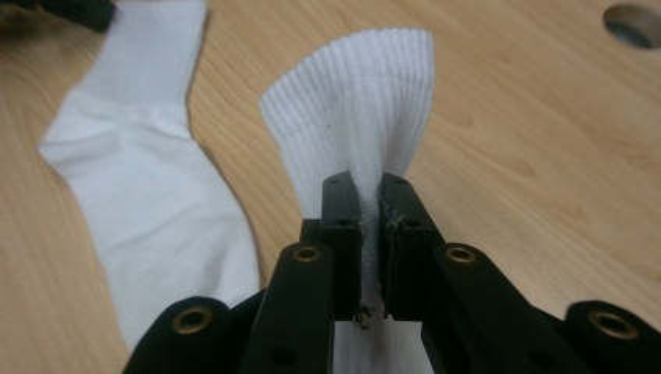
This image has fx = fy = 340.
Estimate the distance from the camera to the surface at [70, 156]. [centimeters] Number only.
21.1
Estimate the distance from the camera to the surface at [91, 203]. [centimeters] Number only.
20.1
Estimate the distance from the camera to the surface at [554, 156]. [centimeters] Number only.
21.5
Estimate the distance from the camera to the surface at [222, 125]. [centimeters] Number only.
22.5
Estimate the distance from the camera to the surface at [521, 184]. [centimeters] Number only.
20.7
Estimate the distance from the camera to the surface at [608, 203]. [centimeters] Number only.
20.2
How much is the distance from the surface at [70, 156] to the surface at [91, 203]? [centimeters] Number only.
3.7
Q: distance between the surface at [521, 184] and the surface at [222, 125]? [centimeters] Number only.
19.4
